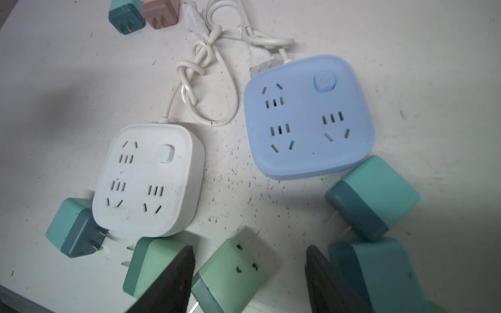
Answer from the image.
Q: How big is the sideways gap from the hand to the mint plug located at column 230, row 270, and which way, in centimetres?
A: left by 1.3
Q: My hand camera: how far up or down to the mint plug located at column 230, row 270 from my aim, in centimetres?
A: down by 4.4
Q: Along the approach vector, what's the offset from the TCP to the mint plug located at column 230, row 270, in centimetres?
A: 1.8
